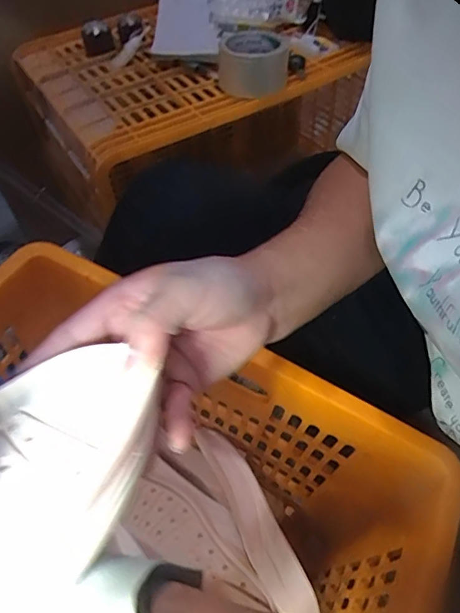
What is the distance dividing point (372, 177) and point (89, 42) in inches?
26.76

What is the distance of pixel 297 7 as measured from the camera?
78.3cm

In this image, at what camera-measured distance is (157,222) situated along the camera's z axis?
109.8 cm

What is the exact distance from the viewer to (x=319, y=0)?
735 mm

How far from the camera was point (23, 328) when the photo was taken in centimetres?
54.0

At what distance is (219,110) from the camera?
66.3 cm

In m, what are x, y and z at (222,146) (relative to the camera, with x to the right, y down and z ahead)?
(-0.019, -0.395, 1.170)

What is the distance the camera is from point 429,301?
27.4 centimetres

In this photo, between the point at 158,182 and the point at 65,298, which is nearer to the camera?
the point at 65,298

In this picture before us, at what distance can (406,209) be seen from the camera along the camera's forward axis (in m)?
0.30

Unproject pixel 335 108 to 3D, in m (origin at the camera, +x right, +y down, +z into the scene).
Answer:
(0.257, -0.485, 1.158)

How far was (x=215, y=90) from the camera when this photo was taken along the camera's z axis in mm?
755

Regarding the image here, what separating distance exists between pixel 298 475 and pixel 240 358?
0.36m

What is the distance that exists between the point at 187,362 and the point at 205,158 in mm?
940

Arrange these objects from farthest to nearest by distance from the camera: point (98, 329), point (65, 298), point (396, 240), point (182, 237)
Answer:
1. point (182, 237)
2. point (65, 298)
3. point (396, 240)
4. point (98, 329)

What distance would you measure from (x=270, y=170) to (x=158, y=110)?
0.70 meters

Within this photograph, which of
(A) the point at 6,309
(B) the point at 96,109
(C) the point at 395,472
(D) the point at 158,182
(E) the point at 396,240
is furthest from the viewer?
(D) the point at 158,182

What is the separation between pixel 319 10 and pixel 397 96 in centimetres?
55.7

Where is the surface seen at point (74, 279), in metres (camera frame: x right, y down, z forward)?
(-0.179, -0.031, 0.545)

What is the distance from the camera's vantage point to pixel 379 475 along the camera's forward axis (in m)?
0.47

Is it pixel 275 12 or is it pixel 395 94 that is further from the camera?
pixel 275 12

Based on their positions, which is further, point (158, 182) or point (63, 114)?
point (158, 182)

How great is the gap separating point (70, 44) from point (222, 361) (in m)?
0.80
